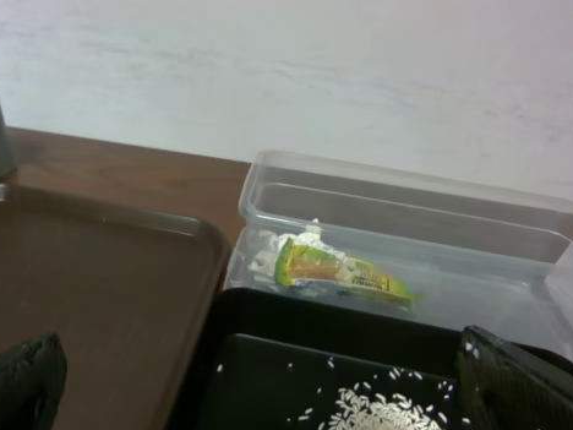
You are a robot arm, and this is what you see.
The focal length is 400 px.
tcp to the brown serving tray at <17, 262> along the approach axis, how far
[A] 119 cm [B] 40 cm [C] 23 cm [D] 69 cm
C

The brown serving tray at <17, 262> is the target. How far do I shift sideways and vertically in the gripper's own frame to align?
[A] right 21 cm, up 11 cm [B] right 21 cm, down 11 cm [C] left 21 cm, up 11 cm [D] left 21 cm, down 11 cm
D

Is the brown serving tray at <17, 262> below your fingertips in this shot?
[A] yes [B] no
B

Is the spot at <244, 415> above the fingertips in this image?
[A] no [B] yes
A

